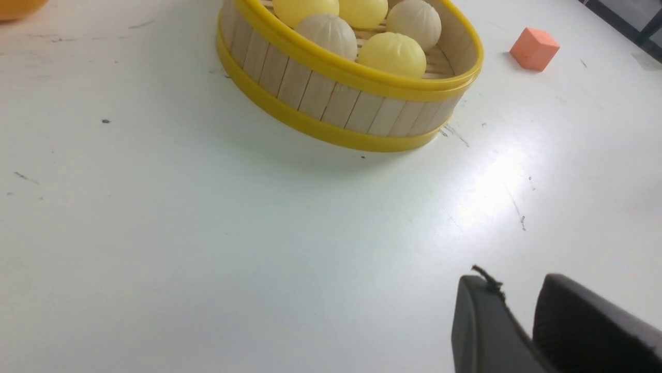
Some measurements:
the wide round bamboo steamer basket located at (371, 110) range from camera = 34.1 cm.
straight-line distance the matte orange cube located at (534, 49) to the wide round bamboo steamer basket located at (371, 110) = 32.2 cm.
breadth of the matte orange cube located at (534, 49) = 4.7 cm.
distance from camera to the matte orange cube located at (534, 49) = 55.8 cm.
